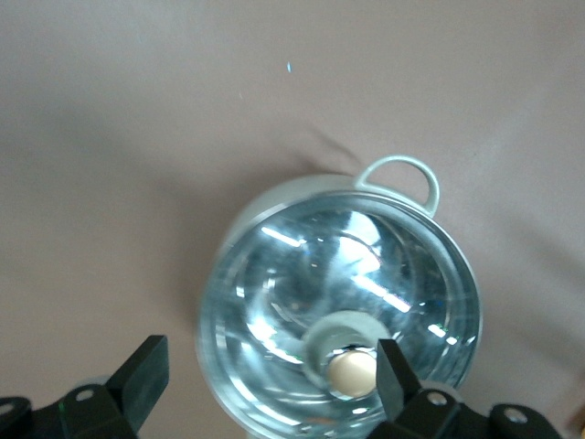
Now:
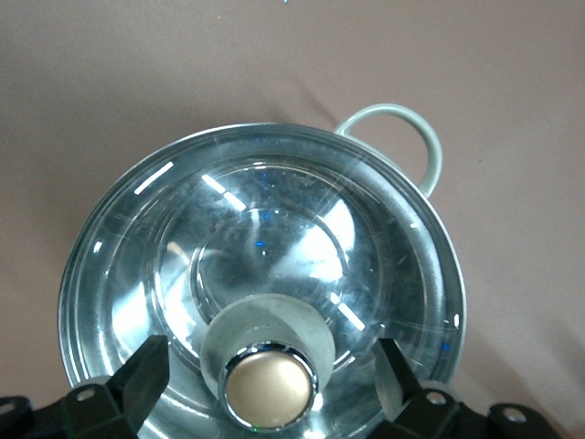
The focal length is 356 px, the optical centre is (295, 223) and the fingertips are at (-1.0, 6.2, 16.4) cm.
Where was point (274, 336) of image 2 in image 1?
[348, 339]
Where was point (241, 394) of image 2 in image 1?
[338, 381]
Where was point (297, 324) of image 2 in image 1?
[360, 327]
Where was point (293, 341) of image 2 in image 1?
[361, 340]
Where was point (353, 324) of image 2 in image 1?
[399, 309]
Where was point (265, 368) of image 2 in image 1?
[349, 361]
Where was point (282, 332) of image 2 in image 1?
[353, 335]
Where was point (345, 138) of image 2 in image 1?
[364, 189]
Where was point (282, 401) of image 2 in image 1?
[363, 379]
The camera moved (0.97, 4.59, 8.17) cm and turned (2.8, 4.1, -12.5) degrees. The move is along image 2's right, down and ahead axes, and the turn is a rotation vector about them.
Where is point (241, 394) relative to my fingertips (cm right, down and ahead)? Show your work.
Match in image 1: (338, 381)
Lens distortion: small
Corrected for the turn = (338, 381) rotated by (-2.8, -4.1, 12.5) degrees = (275, 405)
Shift in x = 275 − 241 = 34 px
Pixels from centre = 275 − 295 = -20 px
Depth = (focal length × move right − pixels from centre × move ahead) / shift = (356 × 0.97 − (-20) × 8.17) / 34 = (345.32 − (-163.4)) / 34 = 508.72 / 34 = 15.0 cm
Right of the camera = (x − centre x) × depth / focal length = (241 − 295) × 15.0 / 356 = -2.3 cm
Down from the camera = (y − centre y) × depth / focal length = (394 − 223) × 15.0 / 356 = 7.2 cm
Offset = (right, down, depth) − fingertips = (-2.3, 7.2, 15.0) − (-1.0, 6.2, 16.4) = (-1.3, 1.0, -1.4) cm
Would closing now pinch that exact spot? yes
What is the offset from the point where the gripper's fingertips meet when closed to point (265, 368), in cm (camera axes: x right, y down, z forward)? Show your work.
Match in image 1: (349, 361)
Lens distortion: small
Corrected for the turn = (349, 361) rotated by (-2.8, -4.1, 12.5) degrees = (291, 386)
Shift in x = 291 − 265 = 26 px
Pixels from centre = 291 − 295 = -4 px
Depth = (focal length × move right − pixels from centre × move ahead) / shift = (356 × 0.97 − (-4) × 8.17) / 26 = (345.32 − (-32.68)) / 26 = 378 / 26 = 14.5 cm
Right of the camera = (x − centre x) × depth / focal length = (265 − 295) × 14.5 / 356 = -1.2 cm
Down from the camera = (y − centre y) × depth / focal length = (368 − 223) × 14.5 / 356 = 5.9 cm
Offset = (right, down, depth) − fingertips = (-1.2, 5.9, 14.5) − (-1.0, 6.2, 16.4) = (-0.2, -0.3, -1.9) cm
Would closing now pinch that exact spot? yes
